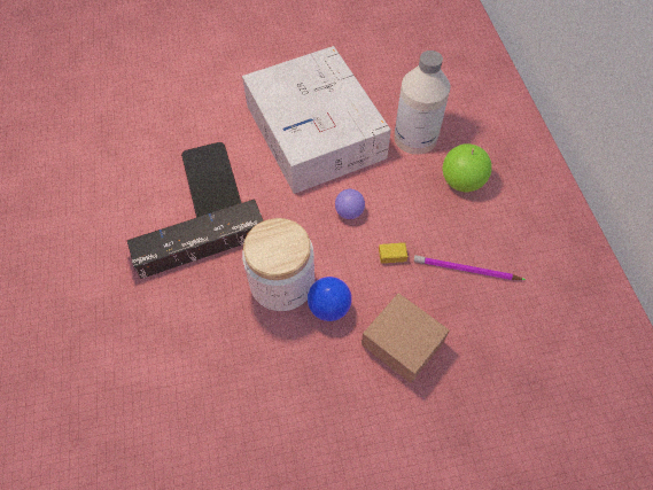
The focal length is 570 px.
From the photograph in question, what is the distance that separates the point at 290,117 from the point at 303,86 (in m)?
0.064

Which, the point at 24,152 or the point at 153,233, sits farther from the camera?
the point at 24,152

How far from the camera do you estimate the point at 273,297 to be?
2.325 feet

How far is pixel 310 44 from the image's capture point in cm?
100.6

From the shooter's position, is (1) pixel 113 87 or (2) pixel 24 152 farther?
(1) pixel 113 87

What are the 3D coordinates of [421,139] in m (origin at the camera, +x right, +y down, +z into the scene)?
(0.141, -0.157, 0.850)

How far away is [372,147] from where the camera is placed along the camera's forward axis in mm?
834

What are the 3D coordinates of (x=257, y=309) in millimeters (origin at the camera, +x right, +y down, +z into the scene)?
(-91, 85, 751)

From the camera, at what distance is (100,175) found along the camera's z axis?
2.831ft

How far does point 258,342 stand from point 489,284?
316 mm

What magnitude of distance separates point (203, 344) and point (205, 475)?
158 millimetres

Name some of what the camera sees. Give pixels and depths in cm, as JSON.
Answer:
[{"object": "bottle", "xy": [421, 105], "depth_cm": 79.0}, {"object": "block", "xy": [393, 253], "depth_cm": 77.4}, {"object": "box", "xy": [316, 118], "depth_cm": 82.9}, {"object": "pencil", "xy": [466, 267], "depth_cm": 77.2}]

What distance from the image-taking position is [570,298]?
2.486 feet

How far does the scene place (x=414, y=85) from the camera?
783 mm

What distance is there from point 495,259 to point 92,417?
556mm

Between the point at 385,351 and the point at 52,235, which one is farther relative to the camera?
the point at 52,235

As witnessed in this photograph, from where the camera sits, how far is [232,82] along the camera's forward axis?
37.80 inches

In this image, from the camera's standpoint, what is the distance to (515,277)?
2.512ft
